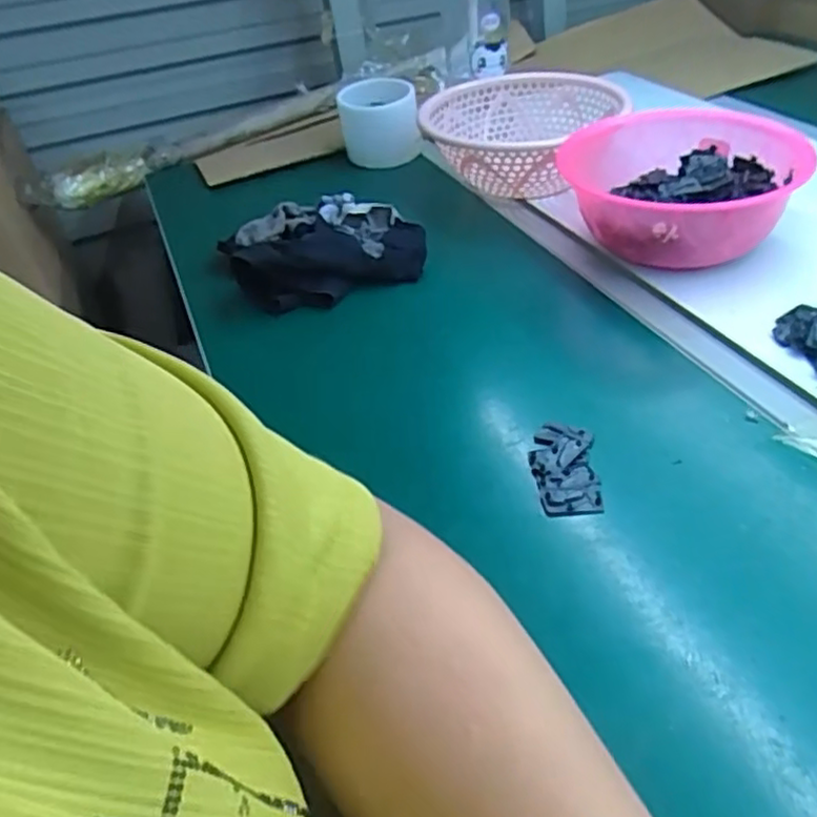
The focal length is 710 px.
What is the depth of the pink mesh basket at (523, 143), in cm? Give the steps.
Opposite edges: (418, 110), (632, 109)
Physical size ≈ 21.5 cm
Size in pixels = √((632 - 418)² + (110 - 109)²) = 214 px
Distance from the camera = focal length · physical size / size in pixels = 710 · 21.5 / 214 = 71.3 cm
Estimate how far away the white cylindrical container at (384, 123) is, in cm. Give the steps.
Opposite edges: (378, 77), (378, 169)
Physical size ≈ 10.5 cm
Size in pixels = 169 - 77 = 92 px
Distance from the camera = focal length · physical size / size in pixels = 710 · 10.5 / 92 = 81.0 cm
